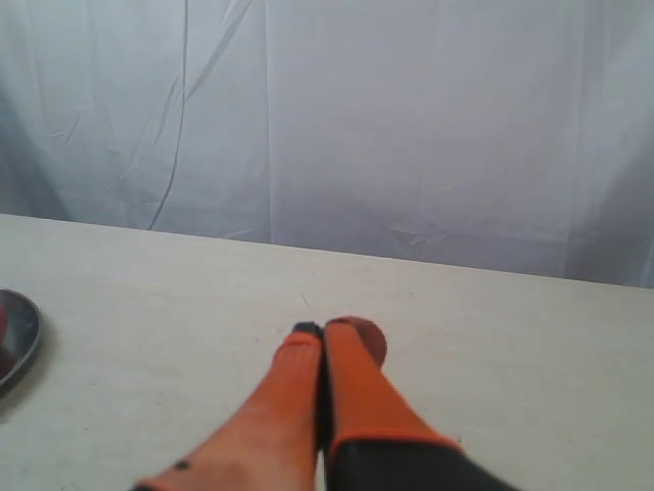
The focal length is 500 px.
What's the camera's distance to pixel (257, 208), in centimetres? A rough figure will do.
roughly 88 centimetres
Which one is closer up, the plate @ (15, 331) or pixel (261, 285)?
the plate @ (15, 331)
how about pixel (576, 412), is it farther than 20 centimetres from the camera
yes
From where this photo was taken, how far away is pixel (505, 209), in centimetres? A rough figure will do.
roughly 80 centimetres
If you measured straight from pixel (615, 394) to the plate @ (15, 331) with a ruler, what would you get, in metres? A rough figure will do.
roughly 0.57 metres
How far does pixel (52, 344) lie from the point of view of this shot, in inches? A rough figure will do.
roughly 20 inches
